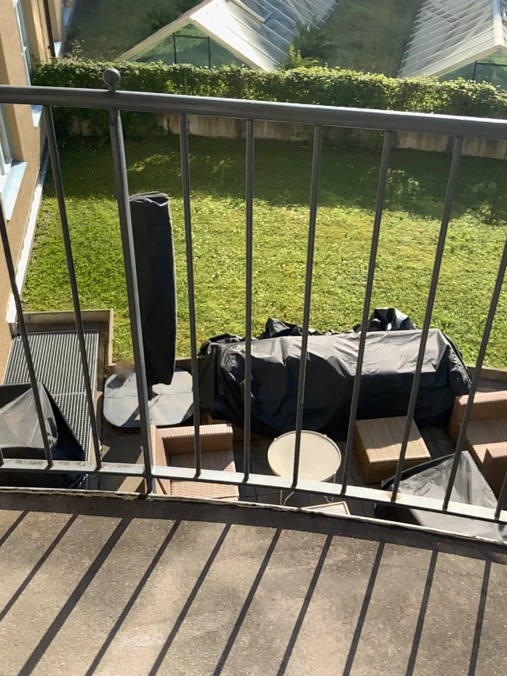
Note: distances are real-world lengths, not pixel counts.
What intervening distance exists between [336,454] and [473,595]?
1.50 feet

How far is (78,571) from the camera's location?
1.68 m

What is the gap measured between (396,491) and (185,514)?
54cm

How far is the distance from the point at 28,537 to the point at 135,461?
1.03 ft

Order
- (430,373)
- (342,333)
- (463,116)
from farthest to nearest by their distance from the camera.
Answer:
(342,333) → (430,373) → (463,116)

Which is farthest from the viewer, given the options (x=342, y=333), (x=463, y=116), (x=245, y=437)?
(x=245, y=437)

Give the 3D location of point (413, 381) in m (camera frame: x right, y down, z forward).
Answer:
(0.35, 0.09, 1.57)

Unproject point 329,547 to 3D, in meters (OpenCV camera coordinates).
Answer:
(0.18, 0.51, 1.74)

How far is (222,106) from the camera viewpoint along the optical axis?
4.35ft

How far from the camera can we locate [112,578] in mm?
1664

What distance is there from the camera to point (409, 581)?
1.66 m

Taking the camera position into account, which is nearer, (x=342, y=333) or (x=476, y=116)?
(x=476, y=116)

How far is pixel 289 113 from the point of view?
132cm

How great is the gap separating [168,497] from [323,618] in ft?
1.64

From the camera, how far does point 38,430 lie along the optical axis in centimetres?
182

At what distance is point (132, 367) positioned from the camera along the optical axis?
169 cm

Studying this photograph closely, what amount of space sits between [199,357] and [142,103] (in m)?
0.57

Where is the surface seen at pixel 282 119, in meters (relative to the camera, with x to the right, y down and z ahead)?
(0.05, -0.40, 1.33)

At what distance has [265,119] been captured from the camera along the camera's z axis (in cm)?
133

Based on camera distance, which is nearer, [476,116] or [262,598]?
[476,116]

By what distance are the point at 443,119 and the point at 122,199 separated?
64 centimetres

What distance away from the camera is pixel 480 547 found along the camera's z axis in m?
1.73

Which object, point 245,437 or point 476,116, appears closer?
point 476,116
